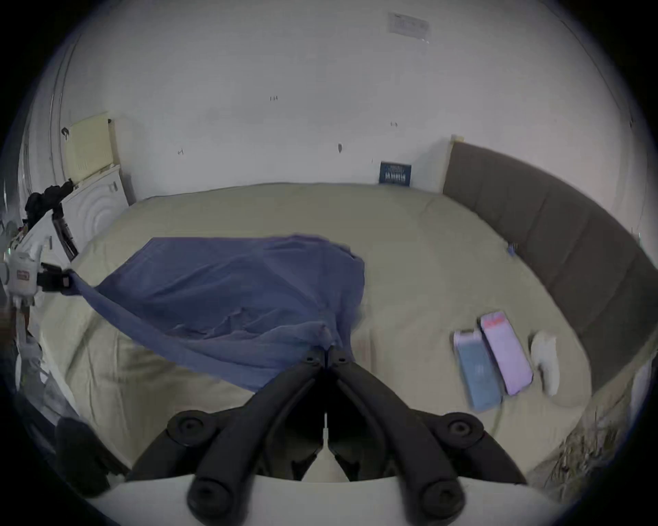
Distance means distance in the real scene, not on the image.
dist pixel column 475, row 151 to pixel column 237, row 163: 118.3 centimetres
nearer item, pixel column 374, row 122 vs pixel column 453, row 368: pixel column 453, row 368
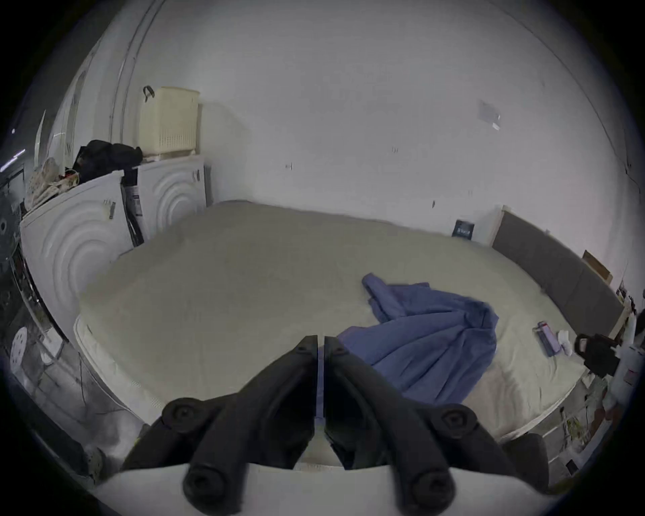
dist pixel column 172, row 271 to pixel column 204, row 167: 107.6 centimetres
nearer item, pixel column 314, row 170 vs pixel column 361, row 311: pixel column 361, row 311
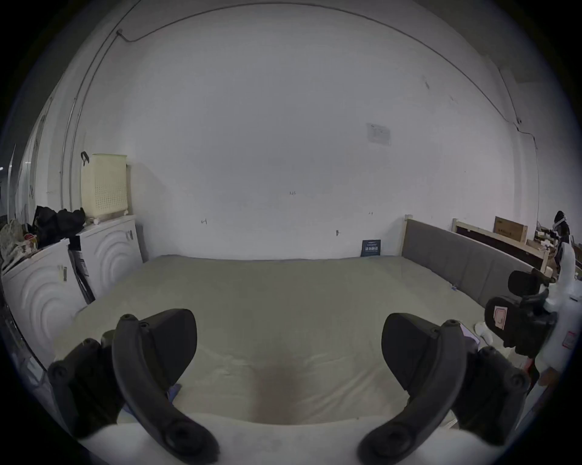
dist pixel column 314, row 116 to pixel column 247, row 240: 100.4 centimetres
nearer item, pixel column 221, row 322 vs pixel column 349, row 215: pixel column 221, row 322
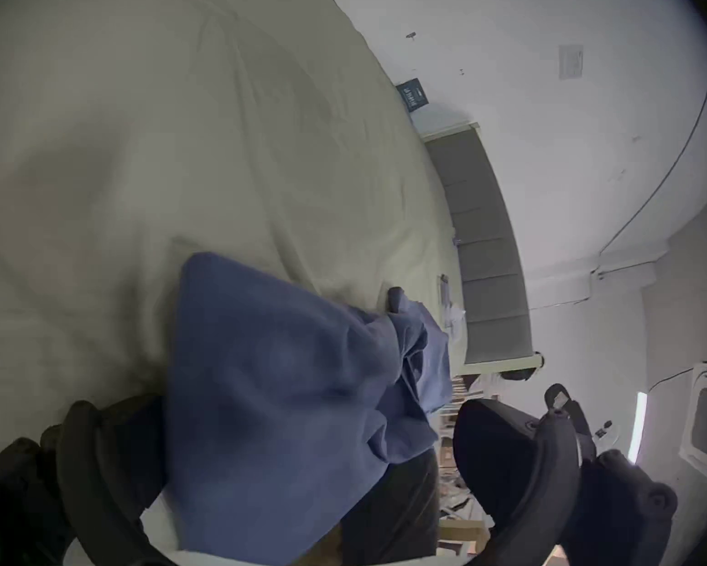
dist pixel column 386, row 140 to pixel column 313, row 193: 33.5 centimetres
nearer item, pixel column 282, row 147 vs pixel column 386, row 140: pixel column 282, row 147
